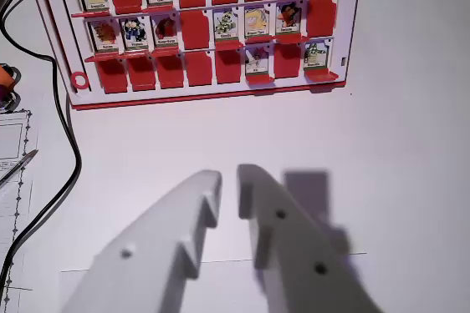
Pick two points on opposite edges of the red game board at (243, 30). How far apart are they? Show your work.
Actual span ≈ 30.4 cm
Edges: (47, 30), (352, 30)
Span in pixels = 352 − 47 = 305 px
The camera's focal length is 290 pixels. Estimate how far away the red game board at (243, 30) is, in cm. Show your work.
Depth = focal length × actual span ÷ span in pixels = 290 × 30.4 ÷ 305 = 28.9 cm
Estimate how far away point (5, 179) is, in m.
0.315
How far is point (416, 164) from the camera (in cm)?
29.9
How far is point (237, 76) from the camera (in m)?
0.315
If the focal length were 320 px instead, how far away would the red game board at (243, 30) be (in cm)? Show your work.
Depth = focal length × actual span ÷ span in pixels = 320 × 30.4 ÷ 305 = 31.9 cm
